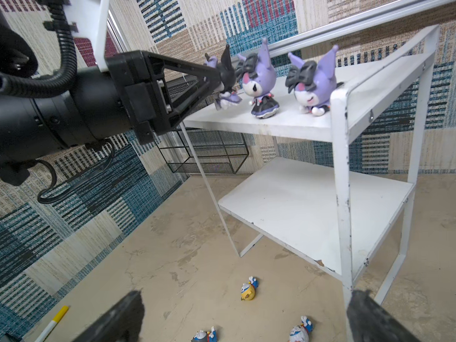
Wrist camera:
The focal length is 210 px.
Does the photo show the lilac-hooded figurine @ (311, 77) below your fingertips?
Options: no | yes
no

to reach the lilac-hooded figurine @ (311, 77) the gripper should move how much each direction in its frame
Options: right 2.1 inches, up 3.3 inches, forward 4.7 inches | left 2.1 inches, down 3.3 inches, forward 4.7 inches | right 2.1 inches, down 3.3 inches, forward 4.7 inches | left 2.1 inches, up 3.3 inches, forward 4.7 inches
right 2.1 inches, up 3.3 inches, forward 4.7 inches

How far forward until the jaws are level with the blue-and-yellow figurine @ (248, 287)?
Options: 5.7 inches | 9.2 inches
9.2 inches

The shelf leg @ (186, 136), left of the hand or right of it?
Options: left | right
left

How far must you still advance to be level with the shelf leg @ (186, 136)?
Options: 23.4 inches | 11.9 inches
11.9 inches

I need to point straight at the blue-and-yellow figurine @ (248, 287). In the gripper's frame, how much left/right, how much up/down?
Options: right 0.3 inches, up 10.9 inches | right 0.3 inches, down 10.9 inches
right 0.3 inches, down 10.9 inches

